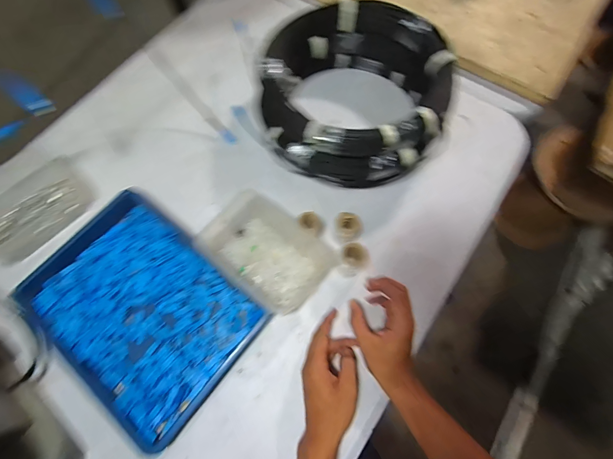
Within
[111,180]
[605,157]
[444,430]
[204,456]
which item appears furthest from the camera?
[605,157]

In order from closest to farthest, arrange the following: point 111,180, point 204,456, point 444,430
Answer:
point 444,430, point 204,456, point 111,180

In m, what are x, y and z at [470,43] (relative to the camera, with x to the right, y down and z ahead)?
(0.334, -0.383, 0.657)

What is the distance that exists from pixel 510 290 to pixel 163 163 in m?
1.22

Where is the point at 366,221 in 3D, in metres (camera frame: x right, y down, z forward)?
(0.104, -0.016, 0.568)

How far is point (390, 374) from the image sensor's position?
15.42 inches

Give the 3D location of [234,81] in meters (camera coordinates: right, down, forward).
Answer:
(-0.141, -0.288, 0.598)

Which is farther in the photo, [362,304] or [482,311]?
[482,311]

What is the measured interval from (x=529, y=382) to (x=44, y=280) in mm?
1421

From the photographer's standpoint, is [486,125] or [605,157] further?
[605,157]

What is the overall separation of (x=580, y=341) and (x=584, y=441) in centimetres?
31.2

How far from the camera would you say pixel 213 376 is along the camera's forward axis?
1.450 feet

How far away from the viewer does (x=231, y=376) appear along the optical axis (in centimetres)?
44.8

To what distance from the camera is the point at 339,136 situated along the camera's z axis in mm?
438

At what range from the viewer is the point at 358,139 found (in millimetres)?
436

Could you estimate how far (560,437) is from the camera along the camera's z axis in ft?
3.65

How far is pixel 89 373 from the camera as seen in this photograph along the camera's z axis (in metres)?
0.42

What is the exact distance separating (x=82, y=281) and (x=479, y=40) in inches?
33.75

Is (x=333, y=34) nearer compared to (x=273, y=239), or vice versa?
(x=273, y=239)

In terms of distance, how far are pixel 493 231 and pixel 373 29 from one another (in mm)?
984

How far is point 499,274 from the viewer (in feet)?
3.95

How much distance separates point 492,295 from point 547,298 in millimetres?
188

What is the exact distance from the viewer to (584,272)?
1.17 m
